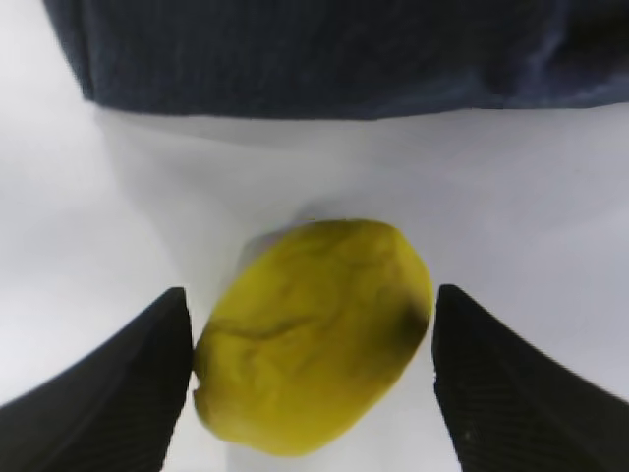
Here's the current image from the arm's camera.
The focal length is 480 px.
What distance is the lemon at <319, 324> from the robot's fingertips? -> Roughly 1.0 cm
